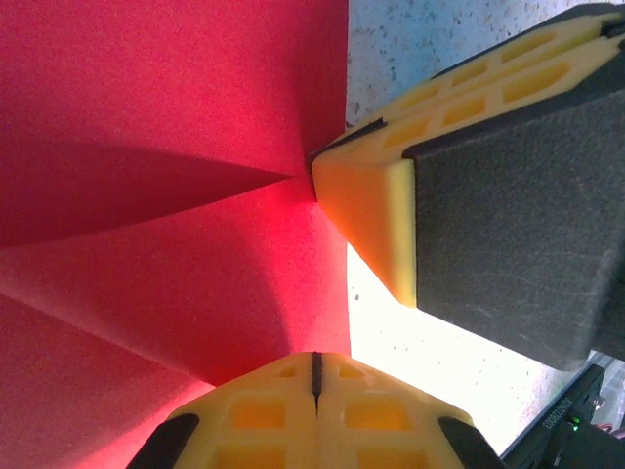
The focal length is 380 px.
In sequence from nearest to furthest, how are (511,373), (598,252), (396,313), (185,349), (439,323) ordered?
(598,252) → (185,349) → (396,313) → (439,323) → (511,373)

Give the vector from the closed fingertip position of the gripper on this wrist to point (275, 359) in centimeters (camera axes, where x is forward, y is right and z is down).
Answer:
(1.5, -1.2, 0.1)

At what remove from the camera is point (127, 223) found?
0.076 metres

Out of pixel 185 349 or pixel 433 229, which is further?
pixel 185 349

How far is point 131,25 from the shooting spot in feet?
0.224

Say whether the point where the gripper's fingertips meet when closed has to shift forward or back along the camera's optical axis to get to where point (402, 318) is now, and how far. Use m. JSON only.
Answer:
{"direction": "forward", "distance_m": 0.052}

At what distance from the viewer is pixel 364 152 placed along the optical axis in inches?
3.06

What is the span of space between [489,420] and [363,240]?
0.687 ft

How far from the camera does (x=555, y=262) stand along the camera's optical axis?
0.062 m

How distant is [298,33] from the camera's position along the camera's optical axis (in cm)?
8.9

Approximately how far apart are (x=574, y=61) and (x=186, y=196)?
0.076 m

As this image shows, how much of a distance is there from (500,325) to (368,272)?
5.4 centimetres

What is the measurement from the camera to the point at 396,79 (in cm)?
11.3

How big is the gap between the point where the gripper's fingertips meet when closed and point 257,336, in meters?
0.020

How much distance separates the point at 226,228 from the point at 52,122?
3.9 centimetres

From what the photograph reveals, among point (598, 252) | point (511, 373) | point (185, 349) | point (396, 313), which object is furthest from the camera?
point (511, 373)

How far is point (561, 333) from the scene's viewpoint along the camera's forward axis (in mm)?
70

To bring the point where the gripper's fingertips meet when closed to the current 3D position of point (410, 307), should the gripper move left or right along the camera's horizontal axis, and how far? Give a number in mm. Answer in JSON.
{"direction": "right", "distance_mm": 20}

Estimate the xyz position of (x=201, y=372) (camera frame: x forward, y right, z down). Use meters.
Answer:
(0.095, -0.028, 0.035)

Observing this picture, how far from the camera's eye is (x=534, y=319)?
2.79 inches

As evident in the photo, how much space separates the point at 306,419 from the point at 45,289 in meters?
0.053

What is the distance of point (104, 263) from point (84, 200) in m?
0.013

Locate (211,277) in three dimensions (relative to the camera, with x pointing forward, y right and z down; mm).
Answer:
(90, -24, 10)

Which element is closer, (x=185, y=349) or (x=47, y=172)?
(x=47, y=172)

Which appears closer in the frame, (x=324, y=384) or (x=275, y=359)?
(x=324, y=384)

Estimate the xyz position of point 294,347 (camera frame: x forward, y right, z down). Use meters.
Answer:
(0.112, -0.005, 0.033)

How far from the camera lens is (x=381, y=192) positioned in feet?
0.228
